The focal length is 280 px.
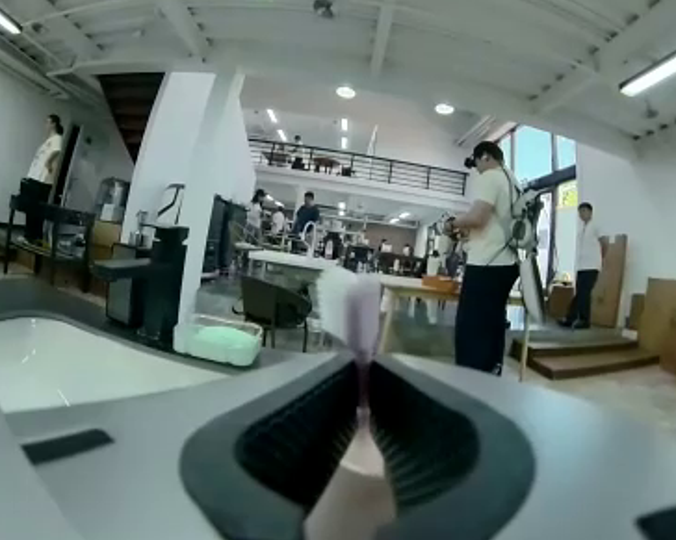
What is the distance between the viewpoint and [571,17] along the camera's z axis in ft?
3.62

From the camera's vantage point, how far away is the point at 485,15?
4.370 feet

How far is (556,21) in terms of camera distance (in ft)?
3.89

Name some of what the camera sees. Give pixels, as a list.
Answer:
- toothbrush (348,297)

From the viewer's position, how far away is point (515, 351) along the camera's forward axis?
208.3cm

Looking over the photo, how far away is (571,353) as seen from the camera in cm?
188.2
